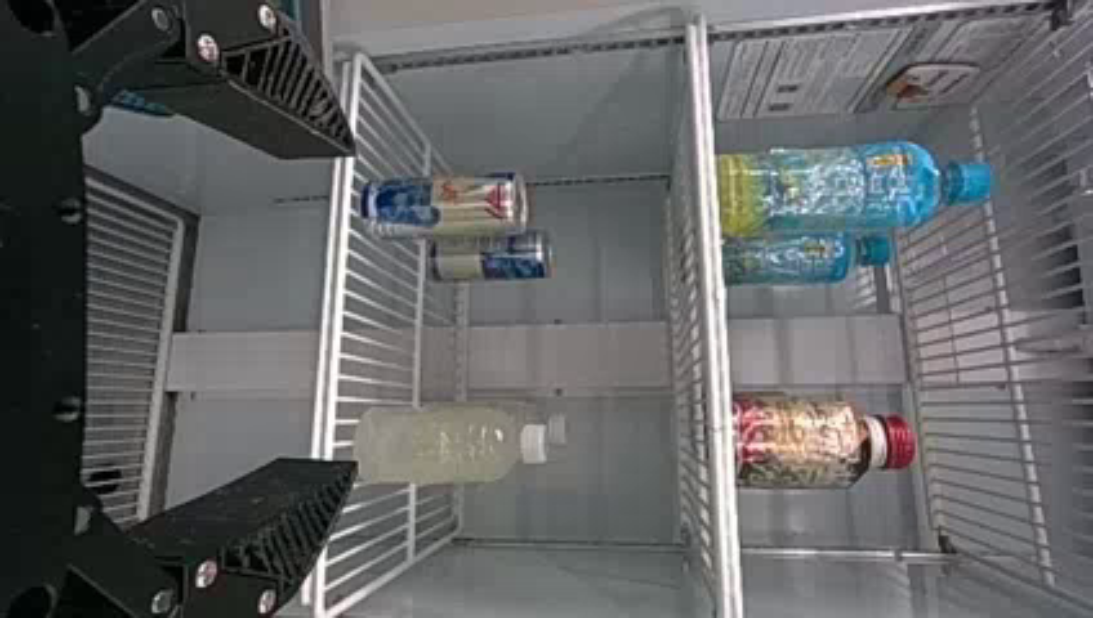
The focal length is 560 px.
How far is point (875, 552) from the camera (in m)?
0.631
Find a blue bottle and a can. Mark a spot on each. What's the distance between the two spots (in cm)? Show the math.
Blue bottle: pixel (875, 186), depth ≈ 40.0 cm
Can: pixel (444, 204), depth ≈ 45.3 cm
Offset in the image plane ≈ 31.9 cm
Depth offset = 45.3 − 40.0 = 5.3 cm
Distance = √(offset in the image plane² + depth offset²) = √(31.9² + 5.3²) = 32.3 cm
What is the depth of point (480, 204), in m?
0.450
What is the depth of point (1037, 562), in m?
0.527
